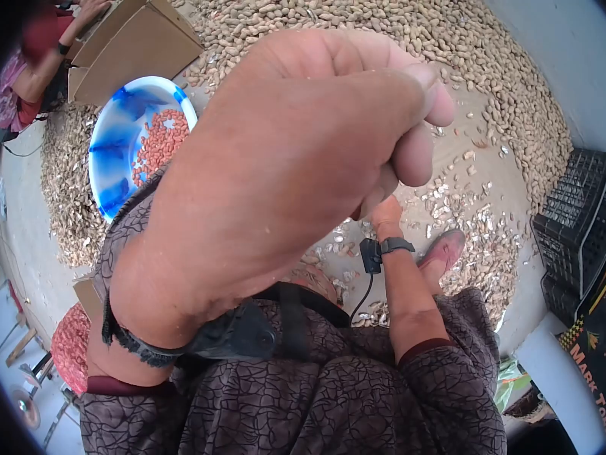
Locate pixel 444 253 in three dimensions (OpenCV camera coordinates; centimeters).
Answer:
(34.6, 6.4, 49.4)

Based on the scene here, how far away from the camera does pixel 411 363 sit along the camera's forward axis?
225 mm

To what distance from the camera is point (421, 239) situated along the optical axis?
551 mm

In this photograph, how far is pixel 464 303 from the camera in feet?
1.12

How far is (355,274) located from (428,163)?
1.791 ft

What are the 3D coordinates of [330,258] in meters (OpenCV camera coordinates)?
(0.068, 0.076, 0.574)

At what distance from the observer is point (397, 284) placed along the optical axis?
0.34m

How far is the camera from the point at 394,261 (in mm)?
372

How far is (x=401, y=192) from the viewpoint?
52.8cm

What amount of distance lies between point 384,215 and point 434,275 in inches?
8.28

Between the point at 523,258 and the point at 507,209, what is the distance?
0.22 meters

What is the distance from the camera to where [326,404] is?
0.552 feet

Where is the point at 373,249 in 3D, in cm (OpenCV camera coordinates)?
(13.1, 4.1, 41.9)

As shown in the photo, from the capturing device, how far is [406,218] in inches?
21.28

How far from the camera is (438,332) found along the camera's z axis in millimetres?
250
